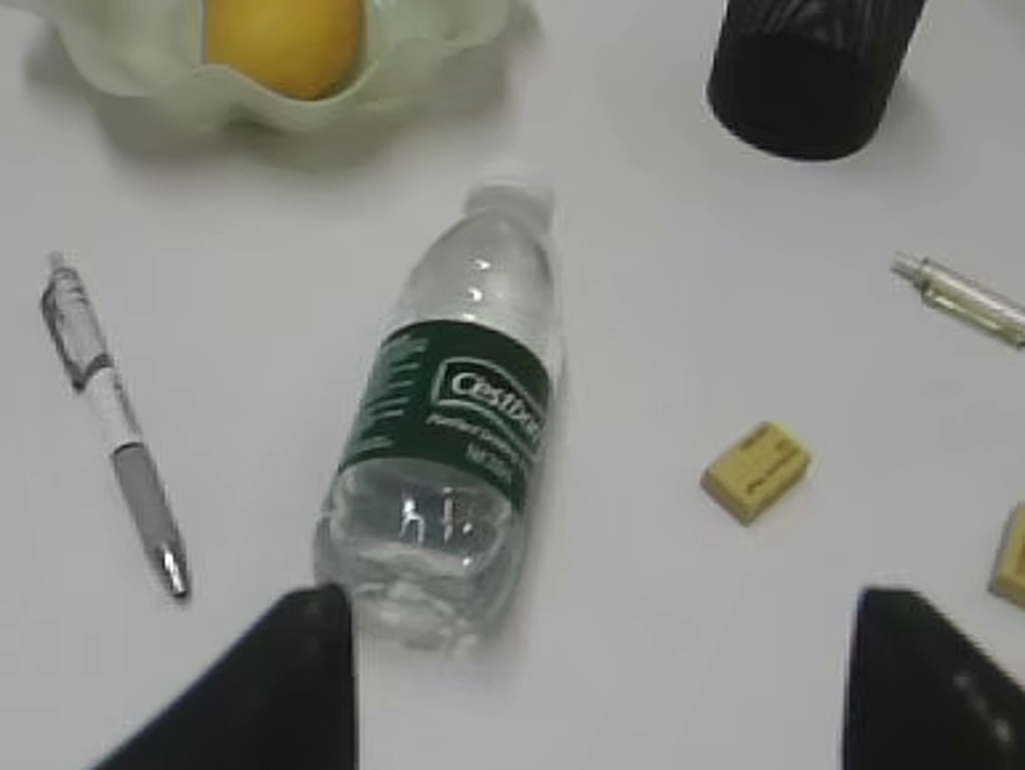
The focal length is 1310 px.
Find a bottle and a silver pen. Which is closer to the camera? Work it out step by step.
Bottle: pixel (424, 512), depth ≈ 36.0 cm
Silver pen: pixel (957, 297), depth ≈ 49.7 cm
Comparison: 36.0 < 49.7
Closer: bottle
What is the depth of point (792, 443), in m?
0.437
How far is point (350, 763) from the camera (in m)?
0.117
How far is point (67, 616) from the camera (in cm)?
38.0
